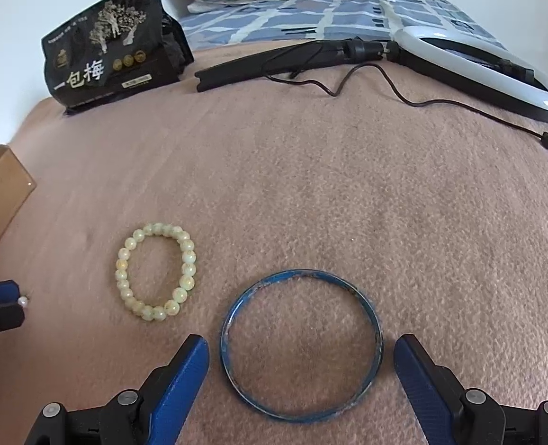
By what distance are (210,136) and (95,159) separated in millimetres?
129

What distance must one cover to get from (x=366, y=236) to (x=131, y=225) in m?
0.15

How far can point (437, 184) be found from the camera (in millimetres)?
159

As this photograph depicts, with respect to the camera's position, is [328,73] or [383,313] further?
[328,73]

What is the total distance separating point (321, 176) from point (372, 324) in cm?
9.6

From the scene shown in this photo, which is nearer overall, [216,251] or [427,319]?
[427,319]

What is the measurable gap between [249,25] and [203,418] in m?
0.66

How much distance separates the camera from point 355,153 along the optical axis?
0.19 metres

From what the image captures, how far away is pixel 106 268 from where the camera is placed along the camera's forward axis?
16.0cm

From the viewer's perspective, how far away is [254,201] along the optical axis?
6.72 inches

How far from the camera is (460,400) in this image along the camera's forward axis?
0.06 m

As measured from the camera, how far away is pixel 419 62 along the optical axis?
0.25m

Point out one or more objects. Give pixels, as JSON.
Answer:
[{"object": "blue bangle", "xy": [231, 324]}, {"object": "bead bracelet", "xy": [157, 271]}]

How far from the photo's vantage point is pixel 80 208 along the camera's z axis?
205 millimetres

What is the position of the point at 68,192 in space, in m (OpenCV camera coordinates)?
(-0.195, -0.035, 0.227)

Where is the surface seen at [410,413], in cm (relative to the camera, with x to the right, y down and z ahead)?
(5.3, 7.4, 8.8)

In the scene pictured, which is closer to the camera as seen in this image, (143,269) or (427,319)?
(427,319)

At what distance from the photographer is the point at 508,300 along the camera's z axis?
4.16 inches
